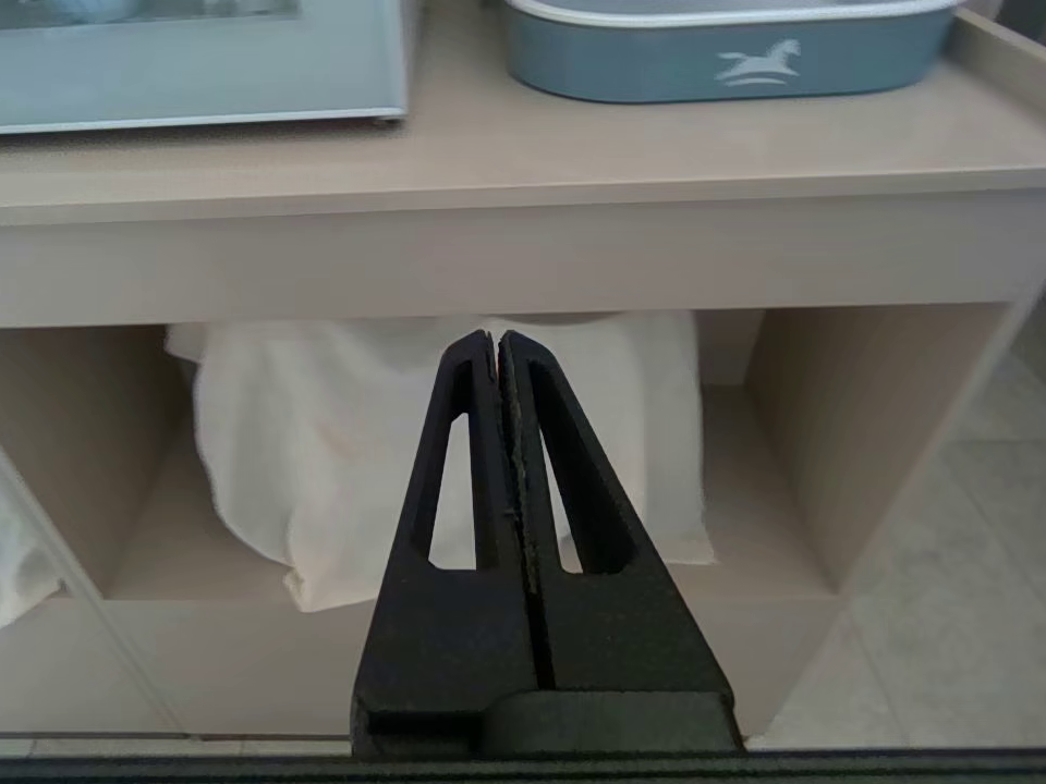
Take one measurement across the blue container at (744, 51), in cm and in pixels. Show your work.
Actual size ≈ 31.9 cm
Opposite edges: (509, 51), (939, 51)
Apparent size = 939 - 509 = 430 px
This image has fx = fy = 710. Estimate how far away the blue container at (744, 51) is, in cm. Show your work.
Distance from the camera = focal length * actual size / apparent size = 710 * 31.9 / 430 = 52.7 cm
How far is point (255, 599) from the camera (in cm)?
79.8
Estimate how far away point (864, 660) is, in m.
1.14
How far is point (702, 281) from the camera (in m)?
0.49
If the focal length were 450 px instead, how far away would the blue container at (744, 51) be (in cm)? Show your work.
Distance from the camera = focal length * actual size / apparent size = 450 * 31.9 / 430 = 33.4 cm
